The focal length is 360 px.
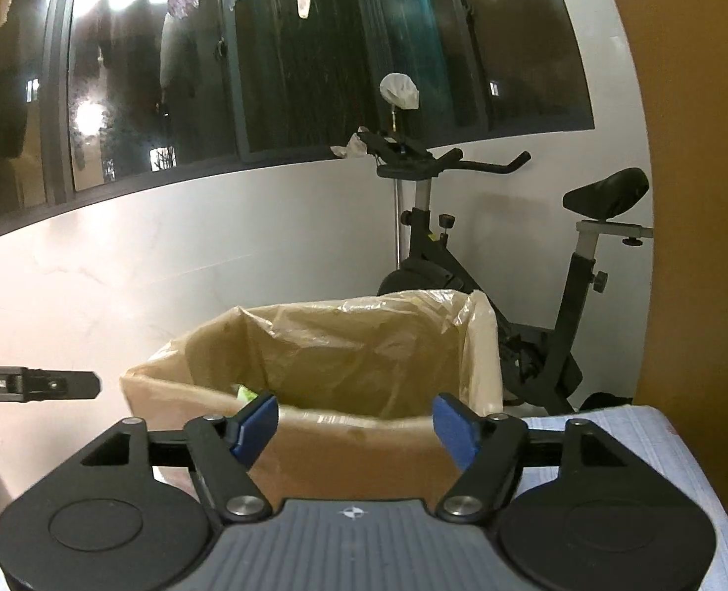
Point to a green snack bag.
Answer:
(247, 392)

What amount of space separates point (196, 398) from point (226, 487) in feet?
0.549

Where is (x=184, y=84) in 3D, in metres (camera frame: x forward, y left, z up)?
(1.151, 0.687, 0.830)

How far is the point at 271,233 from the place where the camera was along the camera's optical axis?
4.228 feet

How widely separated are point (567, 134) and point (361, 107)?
3.266ft

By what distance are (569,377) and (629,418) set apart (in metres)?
0.579

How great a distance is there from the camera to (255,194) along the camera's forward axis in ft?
4.048

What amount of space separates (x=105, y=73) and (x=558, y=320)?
173.3cm

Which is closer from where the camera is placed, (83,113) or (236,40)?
(83,113)

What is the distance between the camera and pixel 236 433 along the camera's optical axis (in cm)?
9.3

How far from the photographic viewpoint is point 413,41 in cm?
153.7

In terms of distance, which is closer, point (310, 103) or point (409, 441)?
point (409, 441)

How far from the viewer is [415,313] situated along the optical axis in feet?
1.161

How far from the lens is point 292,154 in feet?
4.589

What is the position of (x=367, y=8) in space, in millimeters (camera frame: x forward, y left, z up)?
(1504, -34, 1496)

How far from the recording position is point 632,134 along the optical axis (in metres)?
0.778

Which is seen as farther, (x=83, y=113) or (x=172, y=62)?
(x=172, y=62)

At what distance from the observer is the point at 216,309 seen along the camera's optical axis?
118.8 cm
